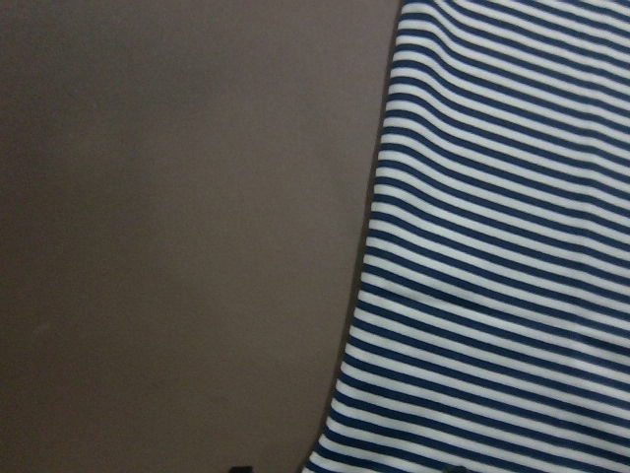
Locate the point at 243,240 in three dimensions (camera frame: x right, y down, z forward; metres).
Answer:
(-0.025, 0.001, 0.161)

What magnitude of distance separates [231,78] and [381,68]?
0.055m

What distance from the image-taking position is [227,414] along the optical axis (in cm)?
15.5

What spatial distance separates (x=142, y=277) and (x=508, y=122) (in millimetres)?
144

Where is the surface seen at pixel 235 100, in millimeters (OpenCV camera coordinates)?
(-29, -50, 165)

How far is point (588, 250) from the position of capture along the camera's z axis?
0.167 meters

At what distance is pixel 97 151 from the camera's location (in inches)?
6.33

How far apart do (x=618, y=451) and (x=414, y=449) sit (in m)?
0.074

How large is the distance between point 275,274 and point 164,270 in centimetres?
3.8

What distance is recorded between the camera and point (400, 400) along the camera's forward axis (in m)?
0.157

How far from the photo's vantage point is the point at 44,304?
155 mm

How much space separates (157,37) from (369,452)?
0.536 feet

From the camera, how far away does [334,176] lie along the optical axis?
0.165 m

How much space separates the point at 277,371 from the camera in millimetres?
158

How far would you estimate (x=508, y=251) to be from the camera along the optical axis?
16.6 centimetres

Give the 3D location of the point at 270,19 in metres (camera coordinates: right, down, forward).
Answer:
(-0.017, -0.081, 0.168)

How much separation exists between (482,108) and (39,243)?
0.541 feet

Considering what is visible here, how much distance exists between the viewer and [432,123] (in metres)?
0.166
